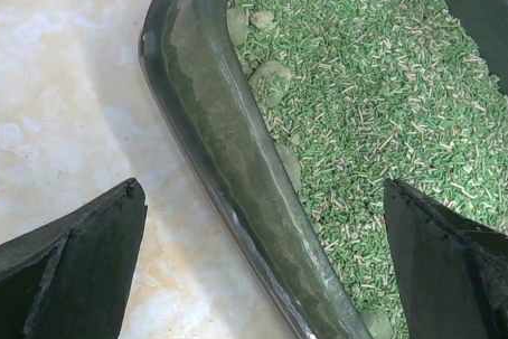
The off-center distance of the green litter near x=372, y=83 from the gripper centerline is 77mm right.
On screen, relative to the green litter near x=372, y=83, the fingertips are lower.
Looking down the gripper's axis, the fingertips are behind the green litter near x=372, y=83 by 151mm.
